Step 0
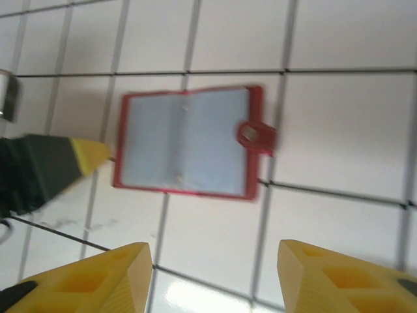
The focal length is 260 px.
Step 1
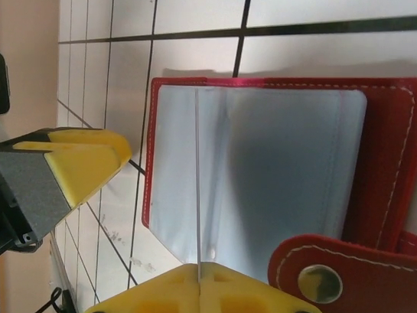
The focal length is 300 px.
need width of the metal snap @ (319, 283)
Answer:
The estimated width of the metal snap @ (319, 283) is 1.1 cm.
